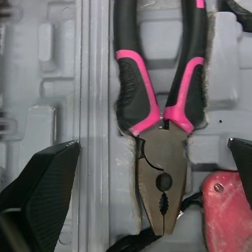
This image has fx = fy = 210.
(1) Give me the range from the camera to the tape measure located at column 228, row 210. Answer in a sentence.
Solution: Measured from the camera, the tape measure located at column 228, row 210 is 0.099 metres away.
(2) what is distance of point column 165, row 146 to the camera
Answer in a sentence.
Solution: Measured from the camera, point column 165, row 146 is 0.104 metres away.
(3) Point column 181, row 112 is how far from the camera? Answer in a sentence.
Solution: The range from the camera to point column 181, row 112 is 0.105 metres.
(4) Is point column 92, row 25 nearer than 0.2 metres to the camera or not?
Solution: yes
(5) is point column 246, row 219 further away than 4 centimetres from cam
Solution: yes
